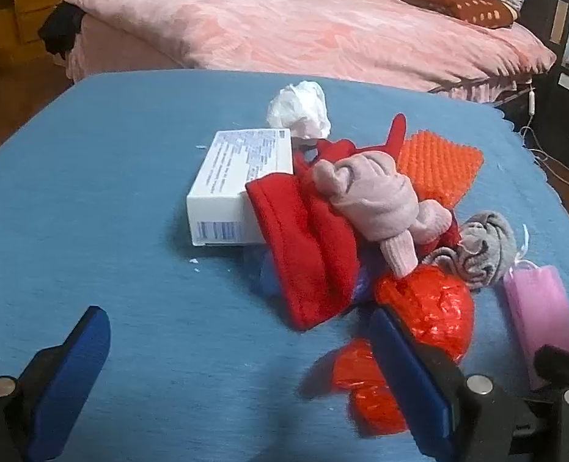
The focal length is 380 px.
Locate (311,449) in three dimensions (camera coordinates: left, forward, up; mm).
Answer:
(-14, 141, -93)

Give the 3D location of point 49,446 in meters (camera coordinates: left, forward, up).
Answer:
(0.049, 0.060, -0.049)

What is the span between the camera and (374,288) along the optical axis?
0.18 metres

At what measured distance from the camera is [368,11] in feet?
2.96

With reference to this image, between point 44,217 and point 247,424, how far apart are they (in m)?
0.20

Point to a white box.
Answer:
(237, 181)

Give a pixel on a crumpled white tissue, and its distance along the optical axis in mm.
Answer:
(299, 105), 271 mm

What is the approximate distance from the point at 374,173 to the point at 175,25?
615 millimetres

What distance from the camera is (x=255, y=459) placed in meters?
0.14

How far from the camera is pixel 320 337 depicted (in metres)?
0.18

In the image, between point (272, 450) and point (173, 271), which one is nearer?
point (272, 450)

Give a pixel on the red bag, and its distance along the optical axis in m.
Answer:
(423, 316), 0.155 m

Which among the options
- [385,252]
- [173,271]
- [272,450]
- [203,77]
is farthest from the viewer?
[203,77]

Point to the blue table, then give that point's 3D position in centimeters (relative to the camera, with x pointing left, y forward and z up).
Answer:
(69, 230), at (14.2, 22.0, -0.1)

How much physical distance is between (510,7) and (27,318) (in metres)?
2.17

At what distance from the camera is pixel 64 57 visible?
1.48m

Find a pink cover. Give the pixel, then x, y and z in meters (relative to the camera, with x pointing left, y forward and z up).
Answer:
(301, 29), at (-0.040, 0.628, 0.375)

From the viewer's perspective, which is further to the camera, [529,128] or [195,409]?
[529,128]

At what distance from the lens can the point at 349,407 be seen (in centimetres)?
15.7

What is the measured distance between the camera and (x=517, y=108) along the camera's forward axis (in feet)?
4.40

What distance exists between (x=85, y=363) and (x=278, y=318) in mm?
116

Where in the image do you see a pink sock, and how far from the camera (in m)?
(374, 200), 0.168 m

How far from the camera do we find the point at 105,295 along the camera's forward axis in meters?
0.19
